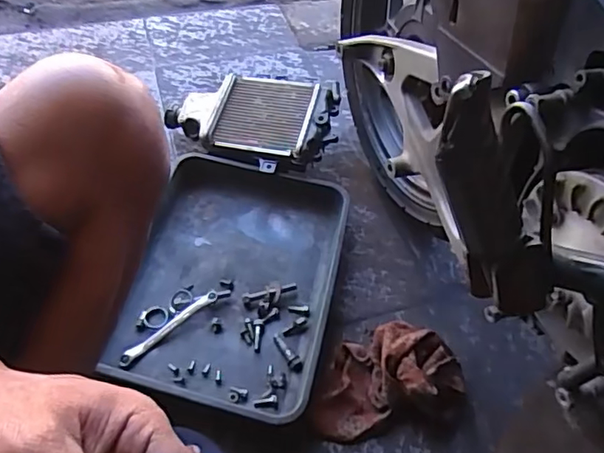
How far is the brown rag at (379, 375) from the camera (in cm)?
64.5
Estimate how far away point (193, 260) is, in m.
0.714
